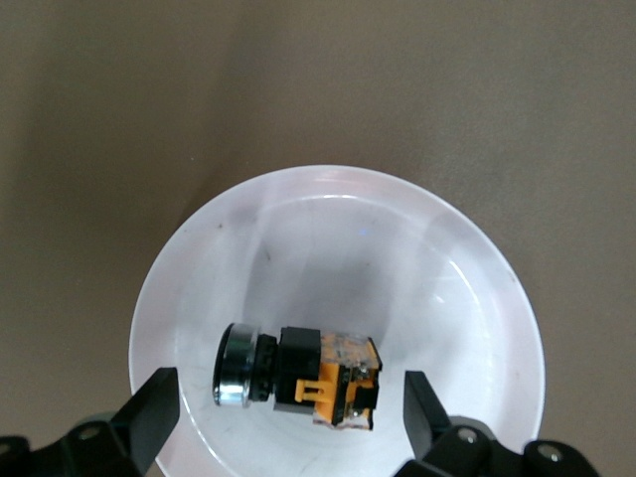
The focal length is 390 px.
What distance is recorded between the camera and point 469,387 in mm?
176

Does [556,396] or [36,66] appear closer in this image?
[556,396]

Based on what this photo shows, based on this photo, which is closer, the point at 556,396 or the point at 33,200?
the point at 556,396

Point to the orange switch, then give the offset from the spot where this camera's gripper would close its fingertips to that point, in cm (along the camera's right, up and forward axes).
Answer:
(298, 378), offset (0.2, 0.4, -1.0)

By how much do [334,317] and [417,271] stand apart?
0.045 meters

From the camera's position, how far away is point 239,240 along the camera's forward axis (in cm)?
18.6

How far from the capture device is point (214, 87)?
186 millimetres

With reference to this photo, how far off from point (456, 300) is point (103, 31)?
216mm

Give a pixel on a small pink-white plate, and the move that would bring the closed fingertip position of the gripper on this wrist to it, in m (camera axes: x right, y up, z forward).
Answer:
[447, 278], offset (0.069, 0.042, 0.011)

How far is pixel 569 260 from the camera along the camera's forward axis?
171 millimetres

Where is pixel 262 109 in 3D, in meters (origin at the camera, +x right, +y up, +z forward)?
(-0.028, 0.062, 0.183)

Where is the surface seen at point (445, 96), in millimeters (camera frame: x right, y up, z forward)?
(56, 64, 172)

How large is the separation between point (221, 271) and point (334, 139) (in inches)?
3.31

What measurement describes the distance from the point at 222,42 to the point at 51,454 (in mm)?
175

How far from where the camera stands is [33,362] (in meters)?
0.211

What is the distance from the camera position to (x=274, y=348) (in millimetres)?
164

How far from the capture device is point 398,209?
0.173 meters

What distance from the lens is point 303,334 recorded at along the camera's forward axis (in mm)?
177
